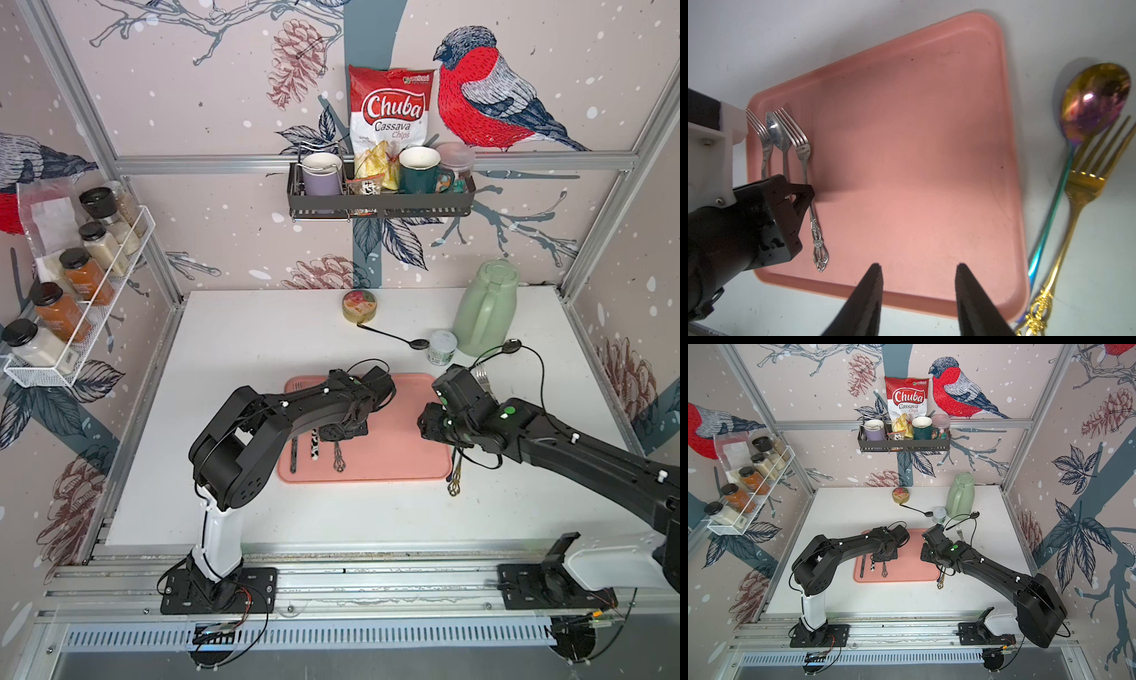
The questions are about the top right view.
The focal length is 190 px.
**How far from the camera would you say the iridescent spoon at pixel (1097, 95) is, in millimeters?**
135 mm, roughly.

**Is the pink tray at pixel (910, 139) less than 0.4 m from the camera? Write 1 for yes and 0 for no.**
1

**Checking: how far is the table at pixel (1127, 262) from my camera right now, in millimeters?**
Roughly 141 mm.

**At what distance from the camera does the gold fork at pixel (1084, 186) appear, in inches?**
The camera is 5.9 in from the gold fork at pixel (1084, 186).

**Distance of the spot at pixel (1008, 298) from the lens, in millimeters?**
171 mm, roughly.

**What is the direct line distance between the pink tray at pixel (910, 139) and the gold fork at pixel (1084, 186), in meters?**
I'd say 0.160 m.

